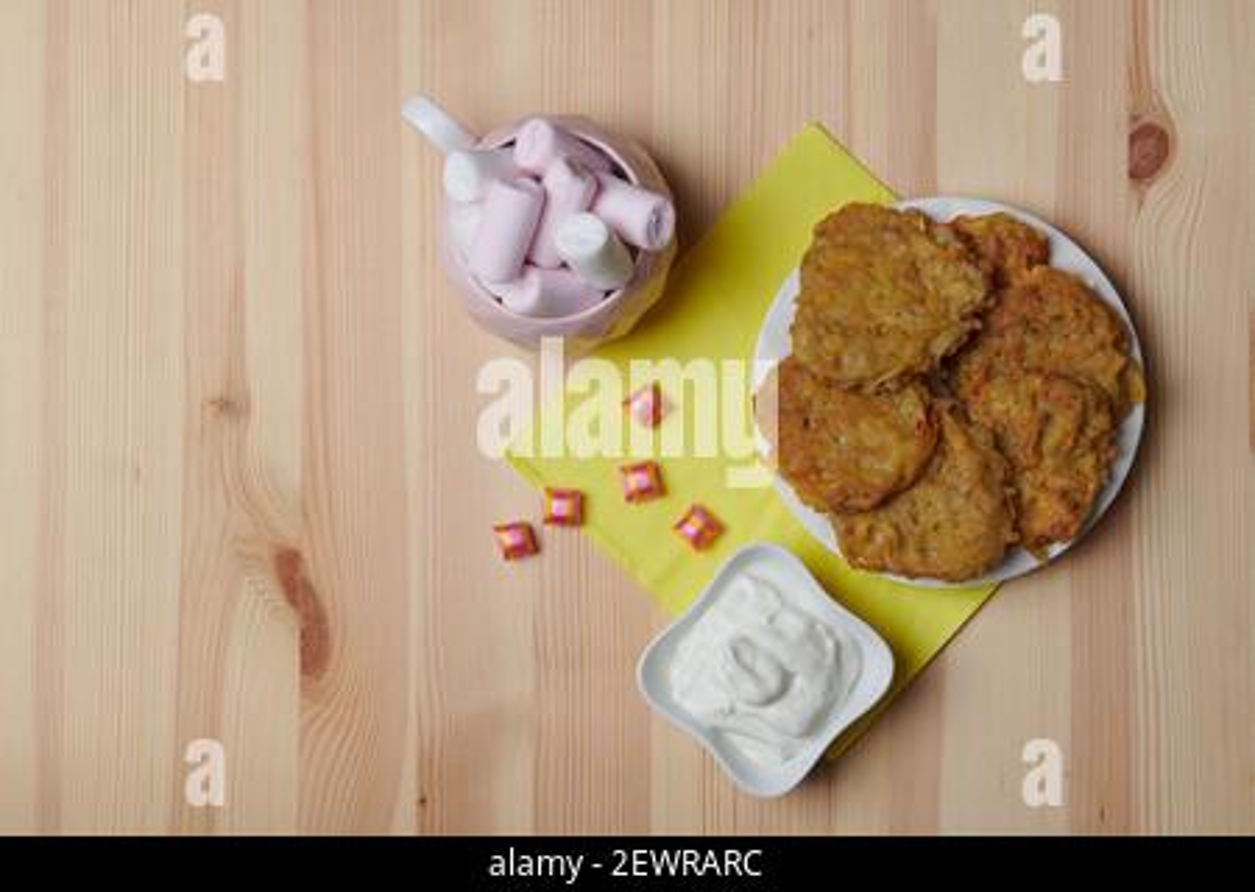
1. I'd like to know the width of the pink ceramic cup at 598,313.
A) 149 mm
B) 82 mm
B
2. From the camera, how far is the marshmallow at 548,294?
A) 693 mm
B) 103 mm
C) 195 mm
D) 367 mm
A
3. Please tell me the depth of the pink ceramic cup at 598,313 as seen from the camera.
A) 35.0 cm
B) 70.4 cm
B
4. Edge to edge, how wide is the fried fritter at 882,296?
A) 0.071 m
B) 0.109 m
A
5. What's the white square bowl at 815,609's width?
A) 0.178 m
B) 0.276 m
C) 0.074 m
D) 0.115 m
C
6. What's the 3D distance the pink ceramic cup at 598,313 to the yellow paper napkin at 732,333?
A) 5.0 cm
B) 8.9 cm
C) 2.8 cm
B
